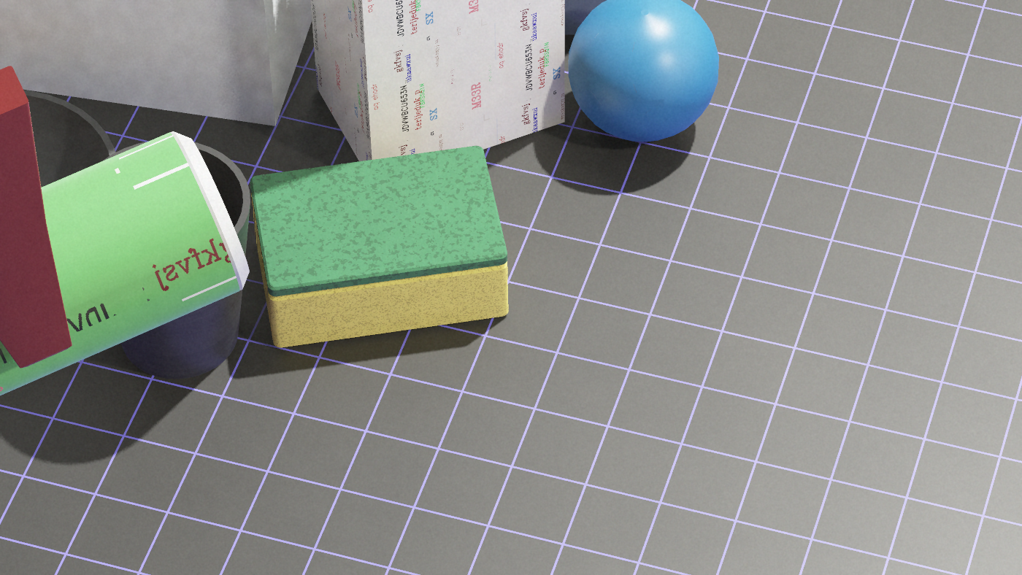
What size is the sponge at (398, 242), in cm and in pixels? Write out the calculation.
True size ~ 10.3 cm
Edges: (260, 262), (501, 228)
Apparent size = sqrt((501 - 260)**2 + (262 - 228)**2) = 243 px
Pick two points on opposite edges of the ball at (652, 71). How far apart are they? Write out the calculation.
True size ~ 6.6 cm
Edges: (568, 71), (717, 71)
Apparent size = 717 - 568 = 149 px
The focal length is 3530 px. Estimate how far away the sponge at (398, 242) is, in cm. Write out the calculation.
Distance = focal length * true size / apparent size = 3530 * 10.3 / 243 = 149.6 cm
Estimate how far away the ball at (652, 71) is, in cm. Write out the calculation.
Distance = focal length * true size / apparent size = 3530 * 6.6 / 149 = 156.4 cm
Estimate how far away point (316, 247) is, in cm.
149.3
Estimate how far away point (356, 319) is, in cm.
150.2
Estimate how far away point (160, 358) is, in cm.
148.7
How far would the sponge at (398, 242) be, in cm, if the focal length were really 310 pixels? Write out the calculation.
Distance = focal length * true size / apparent size = 310 * 10.3 / 243 = 13.1 cm
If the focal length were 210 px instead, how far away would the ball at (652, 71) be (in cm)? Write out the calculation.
Distance = focal length * true size / apparent size = 210 * 6.6 / 149 = 9.3 cm
